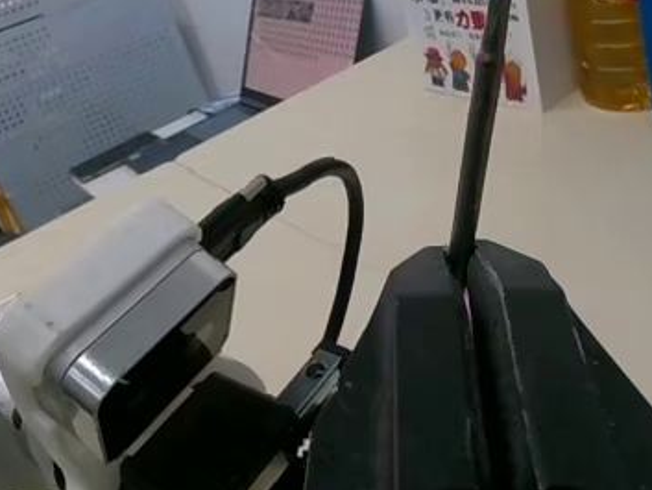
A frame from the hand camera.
<question>Which is closer: the spot at (326, 361), the spot at (146, 429)?
A) the spot at (146, 429)
B) the spot at (326, 361)</question>
<answer>A) the spot at (146, 429)</answer>
<question>Which is closer: the spot at (139, 276), the spot at (154, 448)?
A) the spot at (154, 448)
B) the spot at (139, 276)</question>
<answer>B) the spot at (139, 276)</answer>
<question>Which is closer: the spot at (573, 4), the spot at (0, 394)?
A) the spot at (0, 394)
B) the spot at (573, 4)</question>
<answer>A) the spot at (0, 394)</answer>
<question>What's the z-distance of the spot at (69, 420) from the camera?
A) 0.082 m
B) 0.159 m</question>
<answer>B) 0.159 m</answer>
<question>Could you tell me how far apart the spot at (0, 394) and the spot at (154, 448) really are?
A) 0.153 m
B) 0.072 m
C) 0.034 m</question>
<answer>B) 0.072 m</answer>
